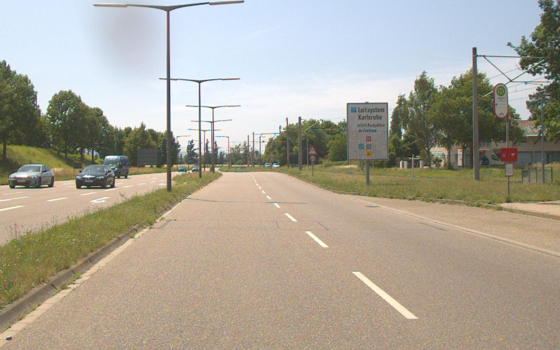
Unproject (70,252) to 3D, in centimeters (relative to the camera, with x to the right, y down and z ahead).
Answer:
(-323, 114, 997)

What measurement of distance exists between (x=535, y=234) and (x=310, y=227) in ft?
17.3

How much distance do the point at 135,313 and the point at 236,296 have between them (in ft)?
4.57

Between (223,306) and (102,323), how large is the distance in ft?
4.56

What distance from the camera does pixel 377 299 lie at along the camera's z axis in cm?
780

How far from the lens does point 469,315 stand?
6.93 meters

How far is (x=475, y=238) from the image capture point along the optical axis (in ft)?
48.7

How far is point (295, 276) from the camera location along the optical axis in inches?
367

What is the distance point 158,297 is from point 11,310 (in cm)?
173

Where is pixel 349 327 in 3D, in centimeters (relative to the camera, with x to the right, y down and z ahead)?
(66, 138, 629)

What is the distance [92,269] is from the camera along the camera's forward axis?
31.1 ft

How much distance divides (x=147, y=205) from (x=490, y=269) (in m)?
12.6

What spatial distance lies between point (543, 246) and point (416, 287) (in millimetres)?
5760

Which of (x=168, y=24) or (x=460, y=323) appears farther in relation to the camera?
(x=168, y=24)

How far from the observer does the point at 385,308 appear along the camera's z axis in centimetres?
723

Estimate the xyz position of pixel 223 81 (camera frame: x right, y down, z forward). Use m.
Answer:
(-5.11, -8.14, 59.32)

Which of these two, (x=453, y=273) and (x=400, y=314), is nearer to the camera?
(x=400, y=314)

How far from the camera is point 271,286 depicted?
8358 mm

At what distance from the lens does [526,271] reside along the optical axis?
10.2 m

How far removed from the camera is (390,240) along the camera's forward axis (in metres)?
14.2

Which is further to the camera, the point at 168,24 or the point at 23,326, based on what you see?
the point at 168,24

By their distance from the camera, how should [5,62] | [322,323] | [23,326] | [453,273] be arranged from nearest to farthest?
[23,326] → [322,323] → [453,273] → [5,62]

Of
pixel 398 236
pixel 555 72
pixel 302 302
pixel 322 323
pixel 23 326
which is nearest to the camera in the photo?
pixel 23 326
